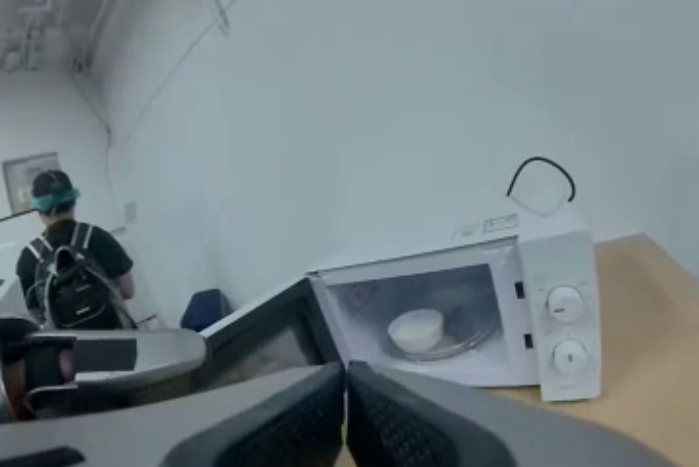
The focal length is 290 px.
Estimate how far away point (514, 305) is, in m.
0.332
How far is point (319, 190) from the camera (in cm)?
110.3
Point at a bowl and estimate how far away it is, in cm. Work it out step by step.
Pixel: (414, 333)
Edges: (389, 334), (442, 329)
Span in pixels = √((442 - 389)² + (334 - 329)²) = 53 px
Actual span ≈ 8.6 cm
Depth = focal length × actual span / span in pixels = 290 × 8.6 / 53 = 47.1 cm
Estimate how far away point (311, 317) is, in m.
0.465
